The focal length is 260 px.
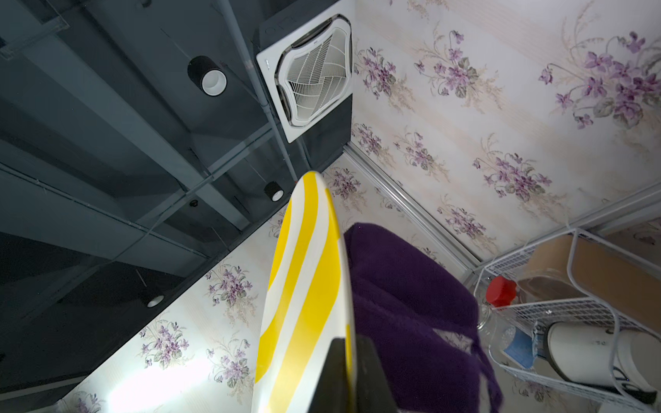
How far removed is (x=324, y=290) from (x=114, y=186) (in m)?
3.098

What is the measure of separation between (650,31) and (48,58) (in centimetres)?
211.9

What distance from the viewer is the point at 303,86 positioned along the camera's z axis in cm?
220.2

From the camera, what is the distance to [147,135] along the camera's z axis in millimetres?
1940

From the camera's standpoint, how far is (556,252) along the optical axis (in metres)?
0.381

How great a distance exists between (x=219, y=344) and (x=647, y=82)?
0.939 metres

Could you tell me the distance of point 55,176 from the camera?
1933mm

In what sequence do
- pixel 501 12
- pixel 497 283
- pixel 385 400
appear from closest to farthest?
pixel 385 400
pixel 501 12
pixel 497 283

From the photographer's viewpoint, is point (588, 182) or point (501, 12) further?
point (588, 182)

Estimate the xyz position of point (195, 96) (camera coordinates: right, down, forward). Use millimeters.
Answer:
(-1246, -954, 2498)

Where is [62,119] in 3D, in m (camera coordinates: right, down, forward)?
(-1.881, -0.573, 1.959)

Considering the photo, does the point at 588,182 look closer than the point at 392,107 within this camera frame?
Yes

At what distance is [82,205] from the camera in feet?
6.418

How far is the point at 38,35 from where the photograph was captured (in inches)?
49.88

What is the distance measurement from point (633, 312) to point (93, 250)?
9.894 feet

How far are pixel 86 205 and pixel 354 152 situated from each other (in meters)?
2.139

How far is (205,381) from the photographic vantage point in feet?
2.318

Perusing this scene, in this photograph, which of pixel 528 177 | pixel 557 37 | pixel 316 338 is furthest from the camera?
pixel 528 177

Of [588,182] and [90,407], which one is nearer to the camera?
[588,182]

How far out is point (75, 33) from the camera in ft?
5.783

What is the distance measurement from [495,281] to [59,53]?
6.913 ft

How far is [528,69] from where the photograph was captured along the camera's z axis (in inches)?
13.86

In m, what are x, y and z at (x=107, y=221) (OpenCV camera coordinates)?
(-1.742, 0.107, 2.162)
